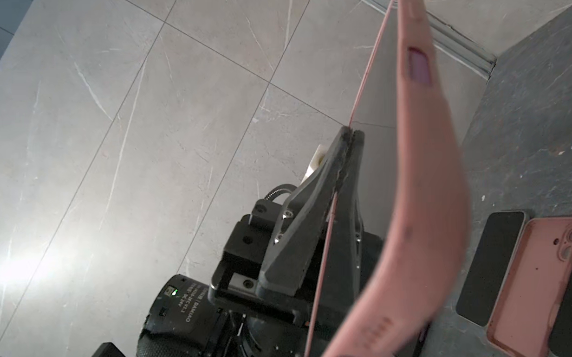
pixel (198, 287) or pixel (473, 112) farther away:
pixel (473, 112)
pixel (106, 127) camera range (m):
0.713
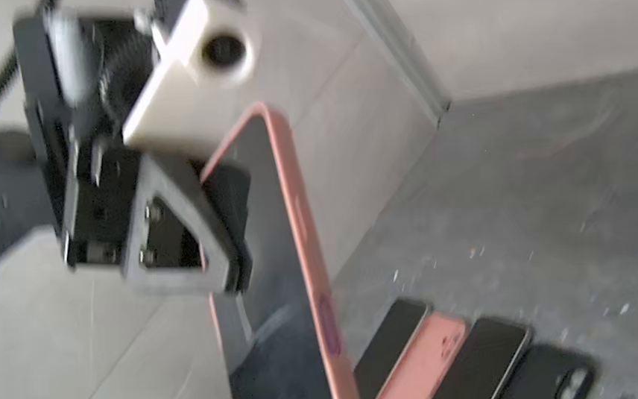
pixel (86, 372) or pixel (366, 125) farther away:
pixel (366, 125)
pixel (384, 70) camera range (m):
0.949
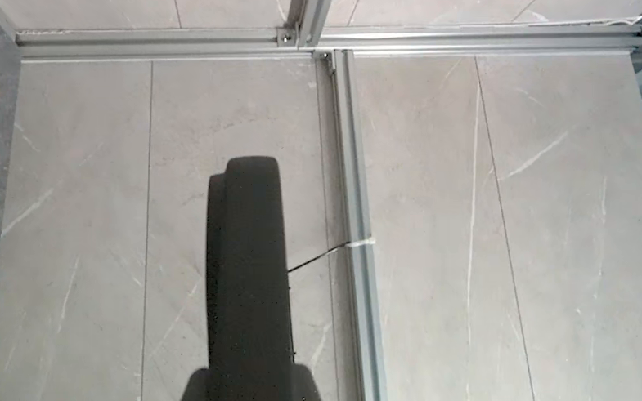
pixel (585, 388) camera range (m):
0.810
